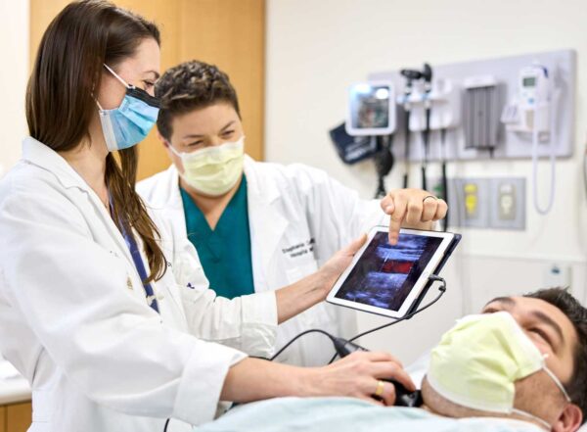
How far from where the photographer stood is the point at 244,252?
6.02ft

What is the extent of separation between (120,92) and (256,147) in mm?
1666

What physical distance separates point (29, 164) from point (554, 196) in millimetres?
1707

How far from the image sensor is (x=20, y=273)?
37.8 inches

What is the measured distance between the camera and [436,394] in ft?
3.60

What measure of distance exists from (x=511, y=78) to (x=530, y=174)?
34 cm

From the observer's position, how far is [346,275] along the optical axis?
1303 millimetres

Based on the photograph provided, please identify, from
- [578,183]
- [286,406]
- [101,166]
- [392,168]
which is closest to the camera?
[286,406]

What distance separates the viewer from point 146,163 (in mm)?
2385

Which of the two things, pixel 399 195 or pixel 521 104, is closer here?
pixel 399 195

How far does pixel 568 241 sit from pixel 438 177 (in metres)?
0.50

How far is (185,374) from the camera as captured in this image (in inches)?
36.4

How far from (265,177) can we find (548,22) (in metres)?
1.11

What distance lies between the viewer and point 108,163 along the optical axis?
4.36 feet

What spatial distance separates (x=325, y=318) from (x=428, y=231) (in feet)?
2.22

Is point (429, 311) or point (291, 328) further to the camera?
point (429, 311)

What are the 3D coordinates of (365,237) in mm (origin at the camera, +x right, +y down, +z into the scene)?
(154, 46, 1378)

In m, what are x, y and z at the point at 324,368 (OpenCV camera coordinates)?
(0.05, 0.24, 1.01)

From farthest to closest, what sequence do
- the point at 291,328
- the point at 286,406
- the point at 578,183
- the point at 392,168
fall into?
the point at 392,168
the point at 578,183
the point at 291,328
the point at 286,406

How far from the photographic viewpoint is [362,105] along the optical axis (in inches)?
96.9

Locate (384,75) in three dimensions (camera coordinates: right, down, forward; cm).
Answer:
(36, -55, 251)

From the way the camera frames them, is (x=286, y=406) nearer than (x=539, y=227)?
Yes

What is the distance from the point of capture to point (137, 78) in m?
1.24
